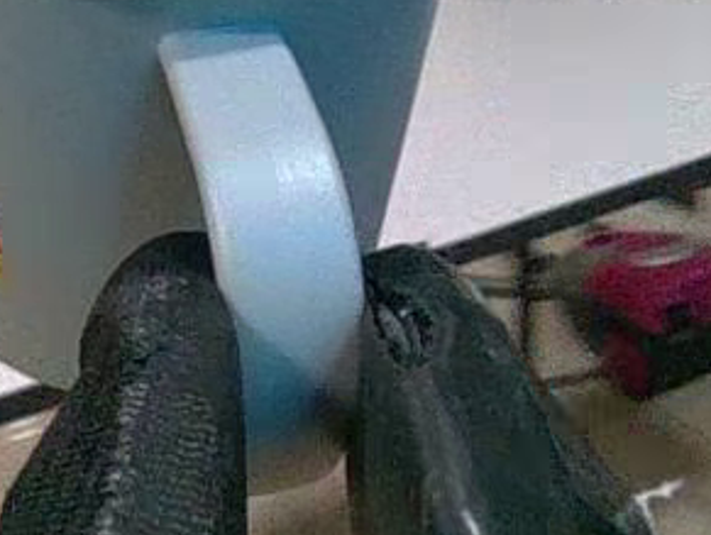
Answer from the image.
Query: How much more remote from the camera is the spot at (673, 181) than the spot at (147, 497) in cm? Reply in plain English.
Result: The gap is 48.3 cm.
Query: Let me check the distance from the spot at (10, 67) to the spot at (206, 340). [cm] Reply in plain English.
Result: approx 3.6 cm
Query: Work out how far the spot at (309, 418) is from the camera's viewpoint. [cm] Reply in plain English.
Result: It's roughly 8.5 cm from the lens.
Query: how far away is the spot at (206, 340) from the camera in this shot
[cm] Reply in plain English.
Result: I'd say 7.4 cm.
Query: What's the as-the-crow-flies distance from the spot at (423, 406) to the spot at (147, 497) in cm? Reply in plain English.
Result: Close to 2.0 cm.
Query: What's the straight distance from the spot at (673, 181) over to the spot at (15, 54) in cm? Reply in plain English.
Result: Looks like 49.6 cm.
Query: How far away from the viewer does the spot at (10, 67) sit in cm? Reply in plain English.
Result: 9.0 cm.
